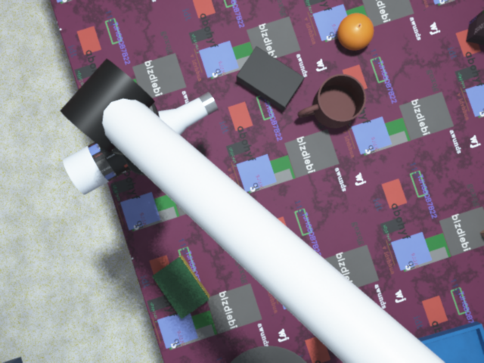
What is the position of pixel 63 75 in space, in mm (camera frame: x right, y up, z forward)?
(-580, 346, 1721)

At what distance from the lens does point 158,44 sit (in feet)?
3.342

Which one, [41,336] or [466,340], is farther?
[41,336]

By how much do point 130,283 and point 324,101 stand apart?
3.189ft

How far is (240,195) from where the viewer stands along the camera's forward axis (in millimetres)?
402

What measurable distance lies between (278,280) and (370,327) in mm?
68

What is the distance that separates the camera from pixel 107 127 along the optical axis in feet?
1.494

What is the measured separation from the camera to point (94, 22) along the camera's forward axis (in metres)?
1.021

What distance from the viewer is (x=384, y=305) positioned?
989mm

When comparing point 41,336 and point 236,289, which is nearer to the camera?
point 236,289

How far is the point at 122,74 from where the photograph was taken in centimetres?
45.8

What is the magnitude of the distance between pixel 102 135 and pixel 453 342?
2.647ft

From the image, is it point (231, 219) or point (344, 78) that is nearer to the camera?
point (231, 219)

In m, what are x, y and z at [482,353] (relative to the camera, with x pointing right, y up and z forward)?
(0.446, -0.320, 0.981)

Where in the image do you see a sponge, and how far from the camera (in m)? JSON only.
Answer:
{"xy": [181, 286], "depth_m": 0.954}

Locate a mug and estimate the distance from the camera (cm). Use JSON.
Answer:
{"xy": [337, 101], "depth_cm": 100.8}

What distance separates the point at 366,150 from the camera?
1.007 meters

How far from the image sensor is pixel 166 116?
758mm

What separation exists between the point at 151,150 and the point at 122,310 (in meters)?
1.356
